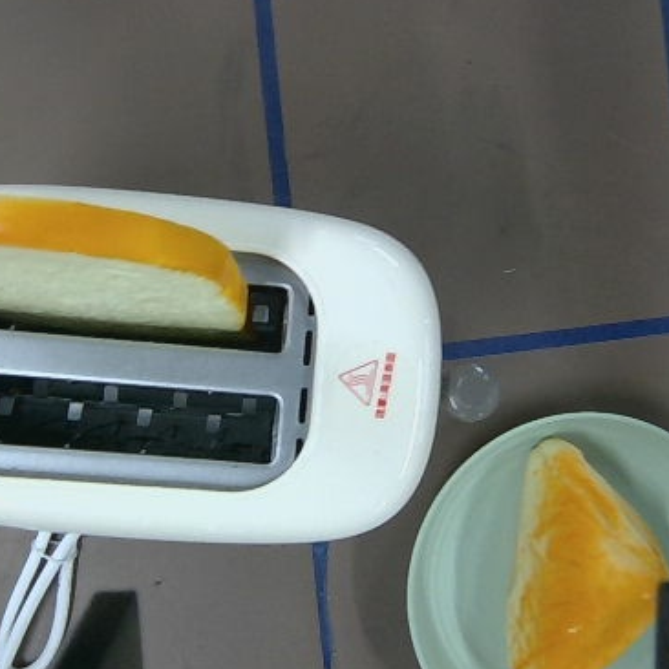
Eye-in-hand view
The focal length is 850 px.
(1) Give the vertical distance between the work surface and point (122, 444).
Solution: 5.8 inches
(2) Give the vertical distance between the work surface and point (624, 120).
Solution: 0.0 inches
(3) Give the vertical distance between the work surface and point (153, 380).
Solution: 6.5 inches
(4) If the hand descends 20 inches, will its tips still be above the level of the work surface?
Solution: no
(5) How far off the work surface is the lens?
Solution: 19.2 inches
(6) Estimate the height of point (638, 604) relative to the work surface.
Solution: 1.8 inches
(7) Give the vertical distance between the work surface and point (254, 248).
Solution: 6.5 inches
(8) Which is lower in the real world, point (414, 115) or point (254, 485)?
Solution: point (414, 115)
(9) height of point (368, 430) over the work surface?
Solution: 6.6 inches
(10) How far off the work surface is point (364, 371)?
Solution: 6.6 inches
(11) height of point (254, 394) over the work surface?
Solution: 6.4 inches
